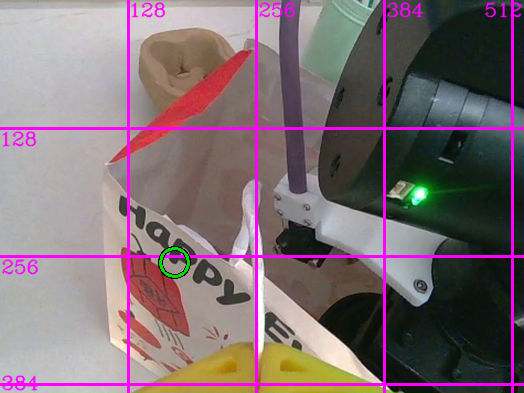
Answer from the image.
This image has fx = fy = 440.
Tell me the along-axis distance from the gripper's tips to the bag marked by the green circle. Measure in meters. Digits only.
0.081
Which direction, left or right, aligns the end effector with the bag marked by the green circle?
left
